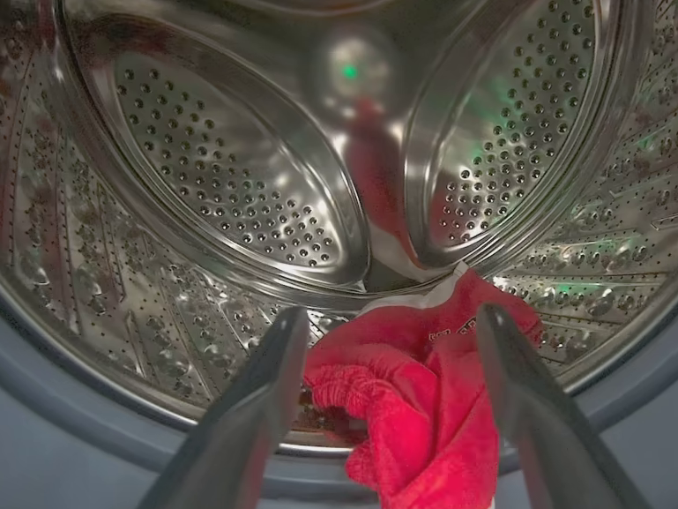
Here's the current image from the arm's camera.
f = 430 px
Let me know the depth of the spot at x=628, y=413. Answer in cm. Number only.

15.7

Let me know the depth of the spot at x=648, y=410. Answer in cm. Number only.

15.1

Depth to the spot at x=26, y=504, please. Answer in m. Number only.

0.172

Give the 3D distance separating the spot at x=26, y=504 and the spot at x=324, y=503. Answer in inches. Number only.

4.8

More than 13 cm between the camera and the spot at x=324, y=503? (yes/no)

Yes

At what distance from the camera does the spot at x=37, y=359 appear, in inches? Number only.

8.7

